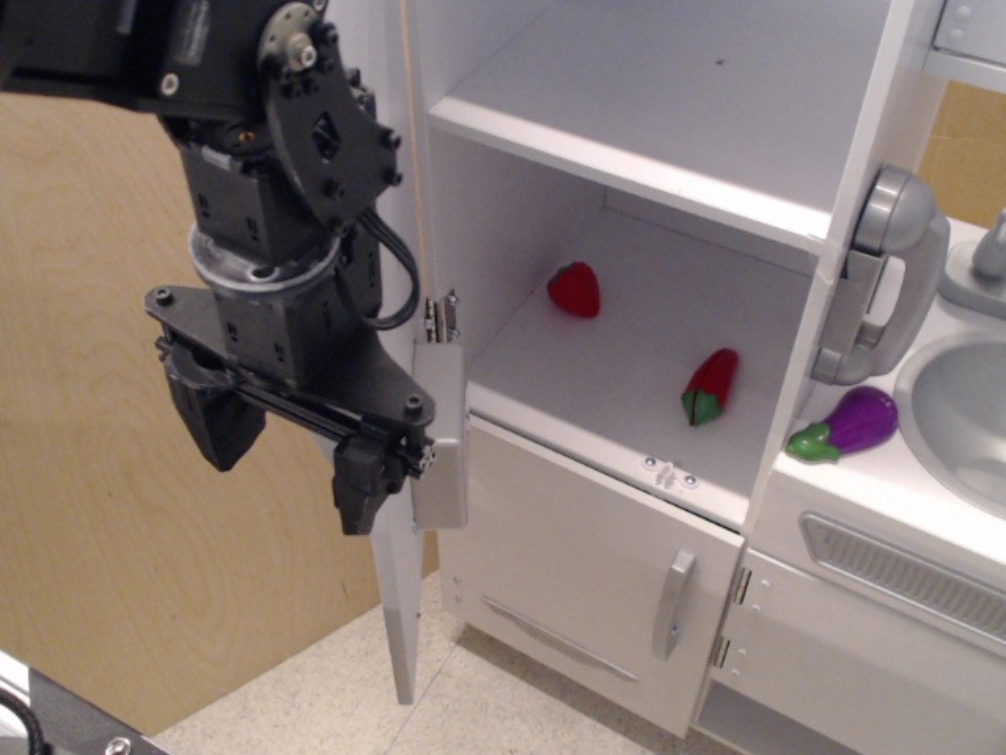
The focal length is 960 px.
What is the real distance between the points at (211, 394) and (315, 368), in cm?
4.7
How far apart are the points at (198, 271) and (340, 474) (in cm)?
8.0
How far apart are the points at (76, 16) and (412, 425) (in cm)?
14.5
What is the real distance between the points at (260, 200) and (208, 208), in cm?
2.1
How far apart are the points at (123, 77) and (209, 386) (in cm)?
14.2
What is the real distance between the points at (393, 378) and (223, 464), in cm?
8.9
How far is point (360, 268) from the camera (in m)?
0.285
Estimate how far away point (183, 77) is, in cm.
18.1
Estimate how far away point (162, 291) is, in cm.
30.6
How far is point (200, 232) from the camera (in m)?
0.252
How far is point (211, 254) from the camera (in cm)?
25.2
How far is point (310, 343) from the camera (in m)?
0.274
